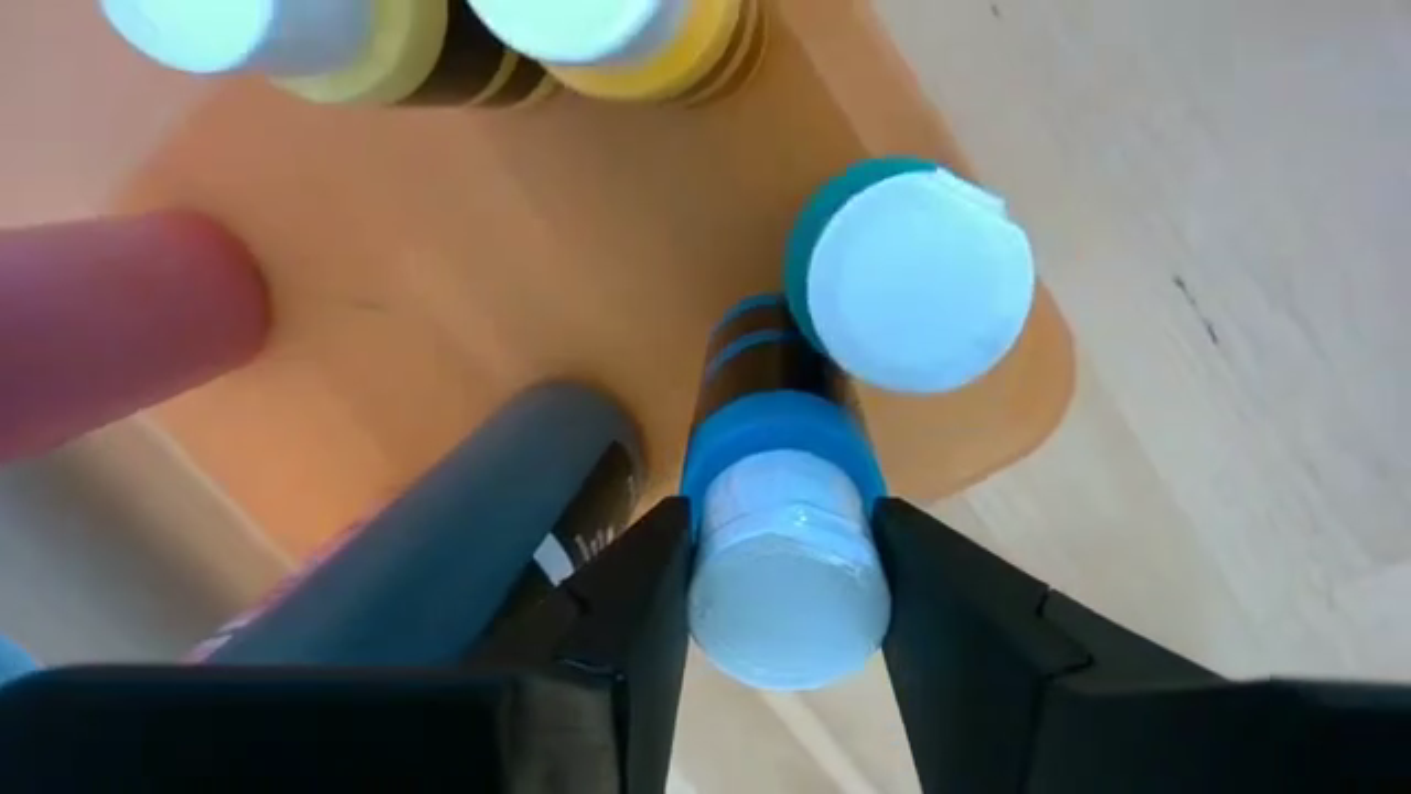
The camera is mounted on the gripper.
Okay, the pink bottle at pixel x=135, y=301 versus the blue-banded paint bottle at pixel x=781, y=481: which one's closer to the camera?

The blue-banded paint bottle

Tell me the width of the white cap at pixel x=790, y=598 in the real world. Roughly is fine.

1 inch

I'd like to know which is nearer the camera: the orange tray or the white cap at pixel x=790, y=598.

The white cap

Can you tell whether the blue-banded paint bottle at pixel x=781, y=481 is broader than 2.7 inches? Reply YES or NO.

NO

